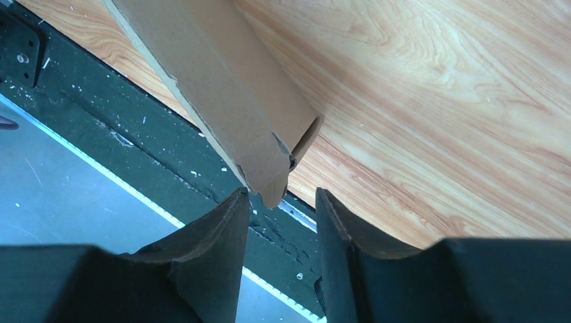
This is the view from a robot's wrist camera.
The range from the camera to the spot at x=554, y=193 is 24 cm.
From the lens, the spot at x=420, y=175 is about 26 cm away.
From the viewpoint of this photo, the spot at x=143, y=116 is 32 cm away.
